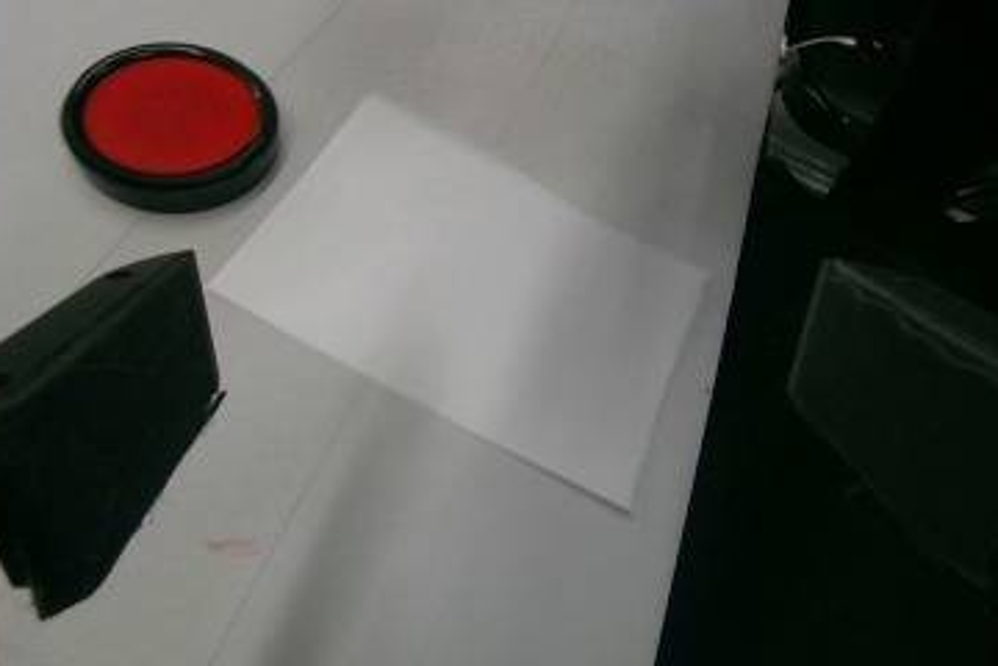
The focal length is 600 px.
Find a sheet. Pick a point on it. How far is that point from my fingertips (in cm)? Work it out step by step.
Where the fingertips would meet: pixel (489, 307), depth ≈ 10.8 cm
Sheet: pixel (472, 320), depth ≈ 20.5 cm
Ahead = object depth - fingertip depth = 20.5 - 10.8 = 9.7 cm
Right of the fingertips ≈ -0.2 cm
Down from the fingertips ≈ 0.0 cm
Straight-line distance = √(ahead² + right² + down²) = √(9.7² + (-0.2)² + 0.0²) = 9.7 cm
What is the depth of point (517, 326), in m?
0.21
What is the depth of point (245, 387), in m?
0.18
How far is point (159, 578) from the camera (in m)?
0.15
